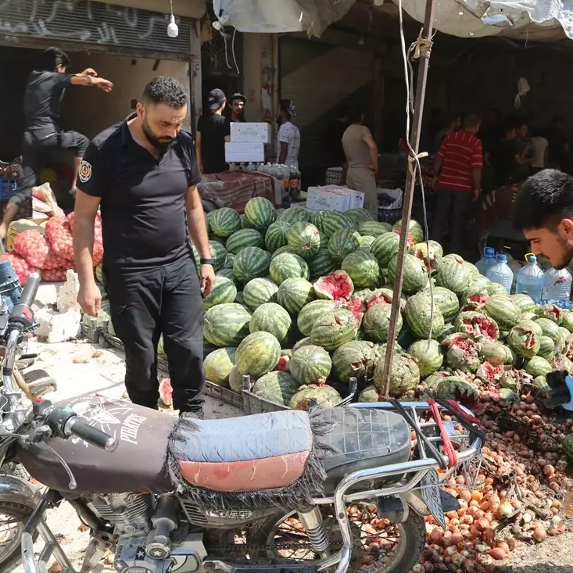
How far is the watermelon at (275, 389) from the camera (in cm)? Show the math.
Edges: (257, 379), (295, 392)
Real size ≈ 27.5 cm
Size in pixels = sqrt((295 - 257)^2 + (392 - 379)^2) = 40 px
Focal length ≈ 600 px
Distance from the camera = focal length * real size / size in pixels = 600 * 27.5 / 40 = 412.5 cm
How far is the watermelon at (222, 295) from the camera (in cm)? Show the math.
Edges: (231, 279), (205, 309)
Real size ≈ 32.7 cm
Size in pixels = sqrt((231 - 205)^2 + (309 - 279)^2) = 40 px
Distance from the camera = focal length * real size / size in pixels = 600 * 32.7 / 40 = 490.5 cm
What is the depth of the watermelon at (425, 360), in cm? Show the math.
Edges: (418, 340), (436, 371)
Real size ≈ 26.1 cm
Size in pixels = sqrt((436 - 418)^2 + (371 - 340)^2) = 36 px
Distance from the camera = focal length * real size / size in pixels = 600 * 26.1 / 36 = 435.0 cm
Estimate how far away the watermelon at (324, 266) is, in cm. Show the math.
Edges: (309, 278), (335, 261)
Real size ≈ 28.1 cm
Size in pixels = sqrt((335 - 309)^2 + (278 - 261)^2) = 31 px
Distance from the camera = focal length * real size / size in pixels = 600 * 28.1 / 31 = 543.9 cm
